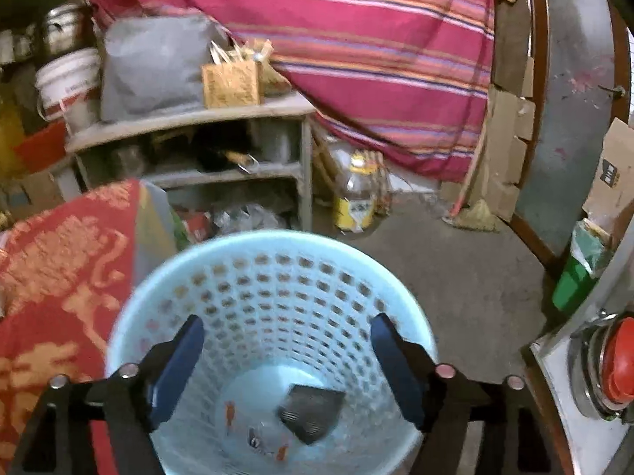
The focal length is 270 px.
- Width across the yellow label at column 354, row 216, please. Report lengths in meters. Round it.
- That'd be about 0.15 meters.
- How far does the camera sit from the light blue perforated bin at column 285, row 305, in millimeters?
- Estimated at 321 millimeters.
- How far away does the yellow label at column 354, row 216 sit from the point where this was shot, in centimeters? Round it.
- Depth: 100 centimeters.
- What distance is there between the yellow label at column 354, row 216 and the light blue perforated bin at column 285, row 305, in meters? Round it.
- Estimated: 0.75 meters.
